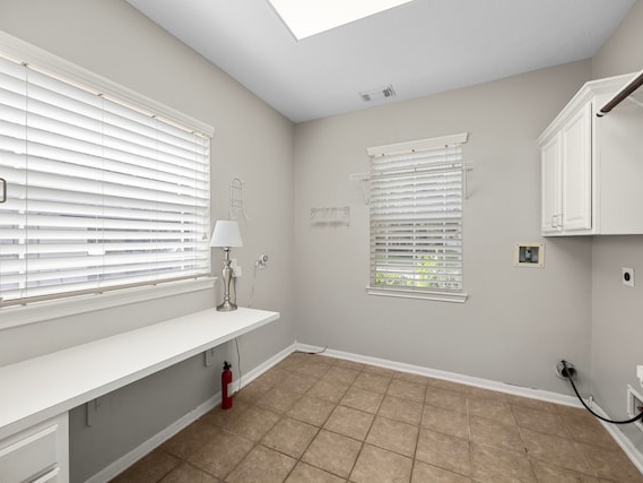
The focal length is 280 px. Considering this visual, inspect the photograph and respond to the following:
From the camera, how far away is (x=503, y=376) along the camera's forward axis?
2424 mm

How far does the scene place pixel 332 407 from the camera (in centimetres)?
219

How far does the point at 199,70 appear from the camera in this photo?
2.10m

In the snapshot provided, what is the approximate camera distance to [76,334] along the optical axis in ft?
4.60

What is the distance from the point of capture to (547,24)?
1.81 m

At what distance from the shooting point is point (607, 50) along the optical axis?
6.40 feet

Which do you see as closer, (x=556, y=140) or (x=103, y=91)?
(x=103, y=91)

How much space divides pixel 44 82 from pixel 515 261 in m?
3.28

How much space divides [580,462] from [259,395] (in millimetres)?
2173

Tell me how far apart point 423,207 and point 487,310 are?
108 cm

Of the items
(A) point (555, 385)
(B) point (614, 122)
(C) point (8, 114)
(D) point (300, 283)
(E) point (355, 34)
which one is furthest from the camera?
(D) point (300, 283)

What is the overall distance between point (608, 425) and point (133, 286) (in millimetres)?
3284

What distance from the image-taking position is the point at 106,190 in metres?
1.55

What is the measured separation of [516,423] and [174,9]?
3581 millimetres

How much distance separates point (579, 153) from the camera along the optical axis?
1.65 metres

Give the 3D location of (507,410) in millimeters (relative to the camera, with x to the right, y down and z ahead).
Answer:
(1441, 1304, 2162)

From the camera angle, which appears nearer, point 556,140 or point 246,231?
point 556,140

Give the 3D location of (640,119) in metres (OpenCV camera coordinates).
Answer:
(1.65, -0.63, 1.46)

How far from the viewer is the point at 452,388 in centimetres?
247

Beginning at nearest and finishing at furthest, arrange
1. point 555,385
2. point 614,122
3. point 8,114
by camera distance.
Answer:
point 8,114
point 614,122
point 555,385

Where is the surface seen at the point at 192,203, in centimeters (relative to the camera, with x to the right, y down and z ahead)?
(-96, -28, 206)

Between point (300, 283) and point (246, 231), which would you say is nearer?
point (246, 231)

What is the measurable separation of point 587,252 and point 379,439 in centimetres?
209
